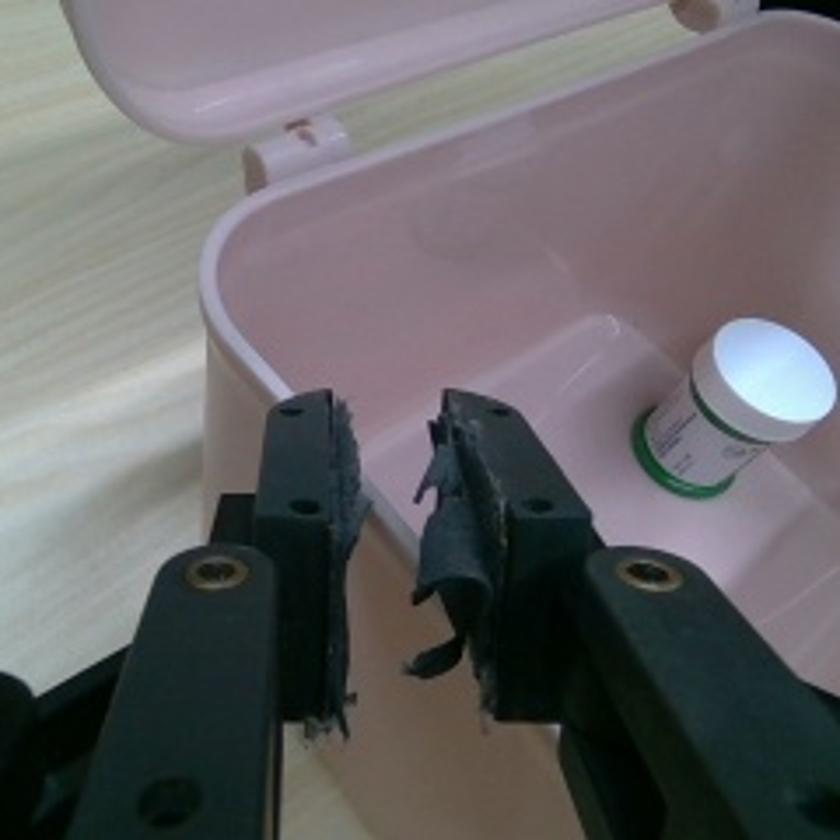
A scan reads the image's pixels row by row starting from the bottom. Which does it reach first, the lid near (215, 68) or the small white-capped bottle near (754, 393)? the small white-capped bottle
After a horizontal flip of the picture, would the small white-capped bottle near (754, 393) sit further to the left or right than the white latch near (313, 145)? left
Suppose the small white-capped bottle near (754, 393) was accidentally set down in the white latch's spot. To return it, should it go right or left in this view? right
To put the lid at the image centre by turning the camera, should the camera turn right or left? left
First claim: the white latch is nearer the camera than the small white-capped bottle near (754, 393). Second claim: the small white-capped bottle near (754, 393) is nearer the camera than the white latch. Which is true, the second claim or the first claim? the first claim
